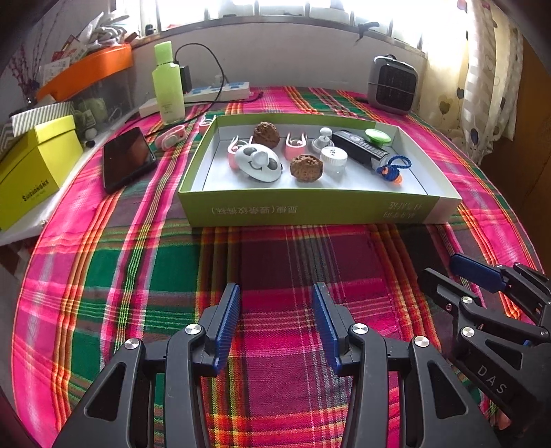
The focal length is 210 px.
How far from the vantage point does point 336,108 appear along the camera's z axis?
344mm

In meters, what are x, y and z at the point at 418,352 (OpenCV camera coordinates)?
(0.054, 0.045, 0.057)

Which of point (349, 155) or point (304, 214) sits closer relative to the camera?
point (304, 214)

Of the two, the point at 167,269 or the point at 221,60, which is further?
the point at 221,60

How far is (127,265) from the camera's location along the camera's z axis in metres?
0.136

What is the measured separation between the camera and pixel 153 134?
0.904ft

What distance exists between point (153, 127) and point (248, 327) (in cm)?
36.7

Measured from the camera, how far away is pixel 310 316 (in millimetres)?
118

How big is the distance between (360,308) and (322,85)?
63.9cm

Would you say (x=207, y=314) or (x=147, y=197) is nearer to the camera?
(x=207, y=314)

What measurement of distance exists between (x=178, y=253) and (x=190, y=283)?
2.7 centimetres

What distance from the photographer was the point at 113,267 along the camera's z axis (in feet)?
0.436

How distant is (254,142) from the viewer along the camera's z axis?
0.219m

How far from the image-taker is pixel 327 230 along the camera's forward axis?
0.516 ft

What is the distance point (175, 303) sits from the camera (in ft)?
0.396

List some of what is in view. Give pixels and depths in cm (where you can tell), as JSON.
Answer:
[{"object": "green disc", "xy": [377, 137], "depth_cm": 20.2}, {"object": "white panda-face case", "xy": [258, 161], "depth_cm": 17.5}, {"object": "green tray", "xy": [310, 210], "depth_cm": 14.5}, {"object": "charging cable", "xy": [210, 99]}, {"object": "black remote", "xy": [360, 148], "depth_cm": 19.9}, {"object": "phone", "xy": [127, 158], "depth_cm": 21.6}]

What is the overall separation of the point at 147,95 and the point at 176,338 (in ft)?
2.239

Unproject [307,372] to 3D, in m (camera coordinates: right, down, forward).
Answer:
(0.017, 0.075, 0.097)
